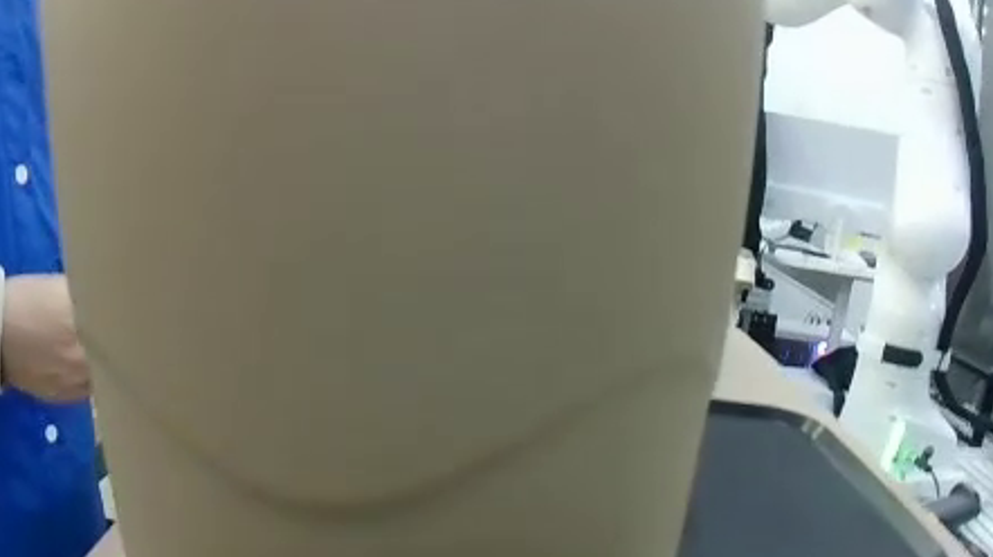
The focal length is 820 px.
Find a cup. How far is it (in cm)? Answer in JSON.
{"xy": [405, 102], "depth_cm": 5.1}
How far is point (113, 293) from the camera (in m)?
0.063
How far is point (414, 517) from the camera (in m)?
0.063
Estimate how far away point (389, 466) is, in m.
0.061
